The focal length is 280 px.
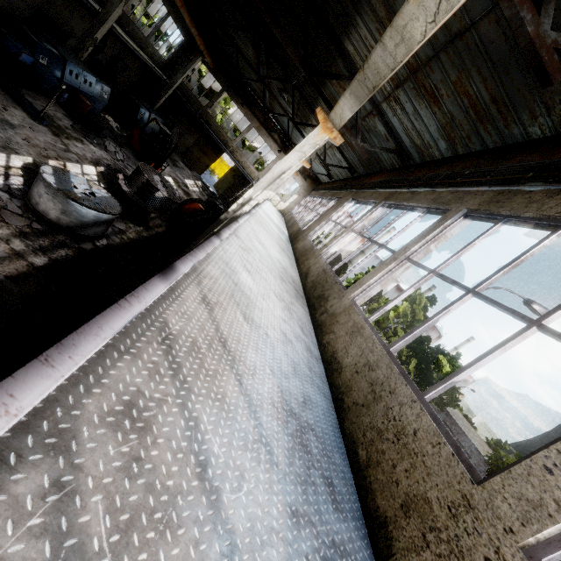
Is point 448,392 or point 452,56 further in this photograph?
point 448,392

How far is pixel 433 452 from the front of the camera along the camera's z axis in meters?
2.35

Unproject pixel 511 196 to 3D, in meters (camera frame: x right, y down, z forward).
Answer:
(3.59, -1.30, 4.36)

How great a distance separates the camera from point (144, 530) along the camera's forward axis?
1.03 meters

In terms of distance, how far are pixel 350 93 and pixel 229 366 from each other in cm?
655

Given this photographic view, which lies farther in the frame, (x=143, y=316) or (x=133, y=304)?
(x=143, y=316)

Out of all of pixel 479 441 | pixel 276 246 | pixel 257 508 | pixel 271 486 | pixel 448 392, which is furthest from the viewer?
pixel 479 441

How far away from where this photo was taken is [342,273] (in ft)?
206

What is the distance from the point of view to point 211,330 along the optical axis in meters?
2.38

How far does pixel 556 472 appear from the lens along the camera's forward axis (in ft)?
5.81

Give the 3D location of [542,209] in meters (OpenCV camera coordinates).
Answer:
(3.42, -0.92, 3.67)

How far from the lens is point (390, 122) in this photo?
9.36 meters

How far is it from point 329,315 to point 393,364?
7.24 feet

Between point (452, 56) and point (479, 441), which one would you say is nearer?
point (452, 56)

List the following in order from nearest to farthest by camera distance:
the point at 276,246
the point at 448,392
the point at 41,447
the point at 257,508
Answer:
the point at 41,447, the point at 257,508, the point at 276,246, the point at 448,392

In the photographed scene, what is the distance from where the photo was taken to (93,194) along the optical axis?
8398mm

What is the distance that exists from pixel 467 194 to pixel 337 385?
450 cm

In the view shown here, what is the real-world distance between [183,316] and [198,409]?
0.76 m

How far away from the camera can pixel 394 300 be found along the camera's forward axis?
454 cm

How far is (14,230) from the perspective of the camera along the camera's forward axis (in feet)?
21.5

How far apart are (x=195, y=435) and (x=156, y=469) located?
0.30 m

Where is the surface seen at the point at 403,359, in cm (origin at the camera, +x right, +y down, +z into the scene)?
(1000, 644, 2277)

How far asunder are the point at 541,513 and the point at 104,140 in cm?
1834
